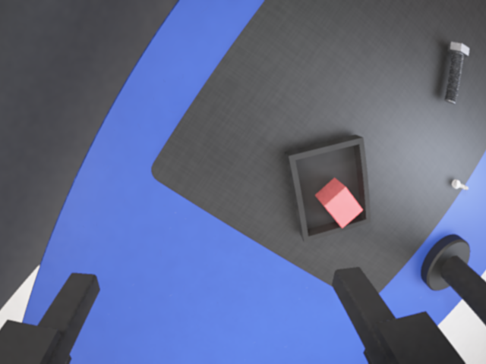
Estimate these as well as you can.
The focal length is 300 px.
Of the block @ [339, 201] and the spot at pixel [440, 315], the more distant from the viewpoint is the spot at pixel [440, 315].
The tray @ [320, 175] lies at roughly 312 mm from the camera.
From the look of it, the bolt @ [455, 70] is 272 mm from the camera.
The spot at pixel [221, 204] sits 316 mm from the camera.
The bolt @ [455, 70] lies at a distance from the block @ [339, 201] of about 218 mm.
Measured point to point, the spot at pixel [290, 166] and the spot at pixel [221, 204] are 84 mm apart.
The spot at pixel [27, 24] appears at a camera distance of 306 mm.
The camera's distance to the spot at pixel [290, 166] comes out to 291 mm.
